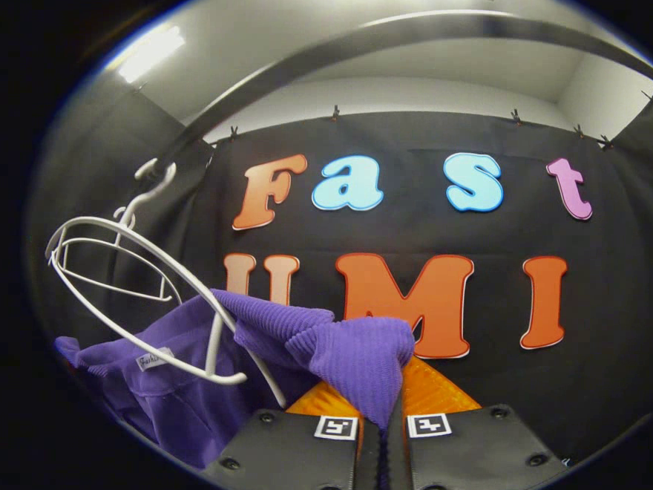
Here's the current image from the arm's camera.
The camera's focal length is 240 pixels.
As the crow flies, the surface at <415, 267> to the surface at <332, 85> is 2.260 m.
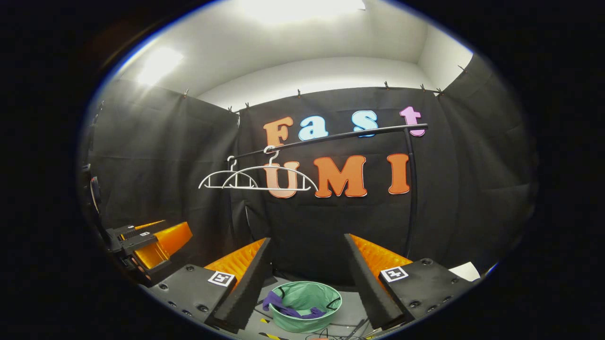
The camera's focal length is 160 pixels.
As the crow flies, the surface at <357, 179> to the surface at <364, 126> is 0.459 m.
